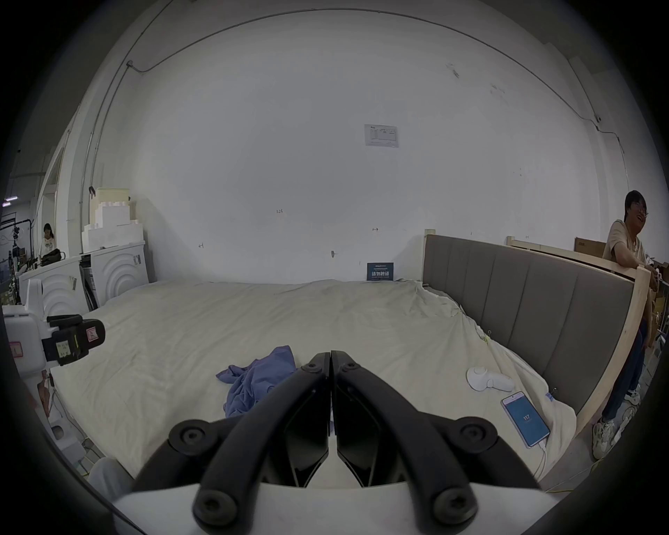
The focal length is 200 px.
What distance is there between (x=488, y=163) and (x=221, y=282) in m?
2.138

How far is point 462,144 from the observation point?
105.6cm

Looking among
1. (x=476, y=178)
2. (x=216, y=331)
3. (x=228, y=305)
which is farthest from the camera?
(x=476, y=178)

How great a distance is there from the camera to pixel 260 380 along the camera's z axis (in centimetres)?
31.1

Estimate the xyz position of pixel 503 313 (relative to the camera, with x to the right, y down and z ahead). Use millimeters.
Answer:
(509, 137, 446)

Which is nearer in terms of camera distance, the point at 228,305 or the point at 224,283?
the point at 228,305

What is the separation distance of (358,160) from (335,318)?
95.3 centimetres

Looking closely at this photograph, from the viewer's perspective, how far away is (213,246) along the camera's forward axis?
4.031 feet

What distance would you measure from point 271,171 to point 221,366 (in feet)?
3.701

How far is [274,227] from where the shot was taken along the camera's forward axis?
1.205 meters

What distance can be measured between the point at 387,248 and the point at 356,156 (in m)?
0.613

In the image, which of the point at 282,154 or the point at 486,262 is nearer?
the point at 486,262

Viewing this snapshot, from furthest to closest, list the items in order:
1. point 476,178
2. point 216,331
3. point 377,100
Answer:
1. point 476,178
2. point 377,100
3. point 216,331

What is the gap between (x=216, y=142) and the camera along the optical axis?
1.068m

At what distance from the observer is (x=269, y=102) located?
101.0cm

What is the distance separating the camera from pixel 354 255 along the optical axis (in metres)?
1.239

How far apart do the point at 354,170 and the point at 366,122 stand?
0.363 meters

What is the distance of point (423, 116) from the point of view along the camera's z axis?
3.360 feet

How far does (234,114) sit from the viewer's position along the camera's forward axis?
3.348 feet

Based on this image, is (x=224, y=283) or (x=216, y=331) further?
(x=224, y=283)

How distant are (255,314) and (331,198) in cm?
80.0

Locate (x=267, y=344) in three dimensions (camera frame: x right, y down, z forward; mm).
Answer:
(-206, 235, 555)

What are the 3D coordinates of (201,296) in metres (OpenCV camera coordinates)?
(-0.727, 0.154, 0.922)
